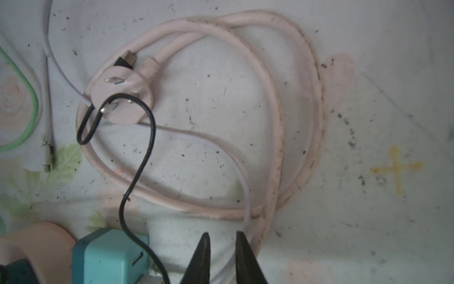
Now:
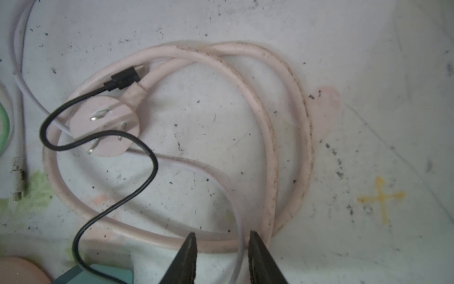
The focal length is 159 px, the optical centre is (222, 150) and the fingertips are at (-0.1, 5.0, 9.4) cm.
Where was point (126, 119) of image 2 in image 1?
[138, 88]
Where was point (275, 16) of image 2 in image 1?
out of view
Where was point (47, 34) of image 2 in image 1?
[68, 18]
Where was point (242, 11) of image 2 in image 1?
out of view
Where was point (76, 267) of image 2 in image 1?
[99, 230]
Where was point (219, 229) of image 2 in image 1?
[228, 199]
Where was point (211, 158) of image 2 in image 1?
[221, 131]
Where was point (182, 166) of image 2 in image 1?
[193, 139]
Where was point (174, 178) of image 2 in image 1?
[186, 151]
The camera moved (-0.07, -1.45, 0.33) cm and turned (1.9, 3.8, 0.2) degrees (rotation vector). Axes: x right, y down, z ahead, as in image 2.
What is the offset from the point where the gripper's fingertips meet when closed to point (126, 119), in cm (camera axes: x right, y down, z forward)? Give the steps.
In image 1: (138, 88)
Lens distortion: small, but non-square pixels can throw off triangulation
Estimated depth: about 10.2 cm
Right of the camera: about -6.2 cm
Down from the camera: about -1.8 cm
From the fingertips = (right, down, depth) - fingertips = (-6.2, -1.8, 10.2) - (-0.1, 5.0, 9.4) = (-6.1, -6.8, 0.8) cm
Is that point where the fingertips would close? no
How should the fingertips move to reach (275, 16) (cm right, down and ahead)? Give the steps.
In image 1: out of view, so can't triangulate
Estimated depth: about 10.7 cm
Right of the camera: about 3.6 cm
Down from the camera: about -8.4 cm
From the fingertips = (right, down, depth) - fingertips = (3.6, -8.4, 10.7) - (-0.1, 5.0, 9.4) = (3.7, -13.4, 1.3) cm
Is that point where the fingertips would close? no
